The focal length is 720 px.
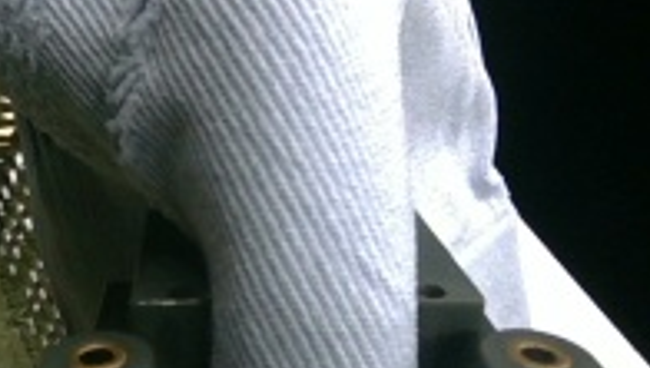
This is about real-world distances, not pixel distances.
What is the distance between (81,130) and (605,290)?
4.527 feet

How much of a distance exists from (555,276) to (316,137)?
0.77m

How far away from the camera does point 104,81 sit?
0.08 m

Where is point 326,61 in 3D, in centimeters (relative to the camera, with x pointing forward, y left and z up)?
(7.6, 0.0, 1.3)

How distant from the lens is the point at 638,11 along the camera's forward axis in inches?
52.00

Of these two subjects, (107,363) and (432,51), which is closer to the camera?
(107,363)

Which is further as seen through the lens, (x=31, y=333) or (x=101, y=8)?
(x=31, y=333)

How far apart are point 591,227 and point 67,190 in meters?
1.34

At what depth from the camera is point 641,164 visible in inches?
51.76

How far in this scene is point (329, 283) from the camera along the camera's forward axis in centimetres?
7.6

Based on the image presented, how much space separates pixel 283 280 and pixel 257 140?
0.01 m

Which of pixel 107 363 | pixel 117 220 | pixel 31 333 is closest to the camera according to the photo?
pixel 107 363

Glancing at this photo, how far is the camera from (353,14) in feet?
0.26

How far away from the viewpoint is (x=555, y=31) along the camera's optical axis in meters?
1.40

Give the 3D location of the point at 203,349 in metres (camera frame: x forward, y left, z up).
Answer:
(0.080, 0.014, -0.019)

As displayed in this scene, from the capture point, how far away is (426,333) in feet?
0.28

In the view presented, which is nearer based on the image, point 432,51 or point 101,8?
point 101,8

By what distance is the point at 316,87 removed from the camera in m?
0.08

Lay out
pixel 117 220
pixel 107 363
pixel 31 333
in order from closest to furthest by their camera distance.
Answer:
pixel 107 363
pixel 117 220
pixel 31 333

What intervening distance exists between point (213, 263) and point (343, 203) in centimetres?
1.6

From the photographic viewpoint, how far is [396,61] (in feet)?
0.28

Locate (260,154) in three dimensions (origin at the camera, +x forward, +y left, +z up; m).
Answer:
(0.075, 0.007, 0.003)
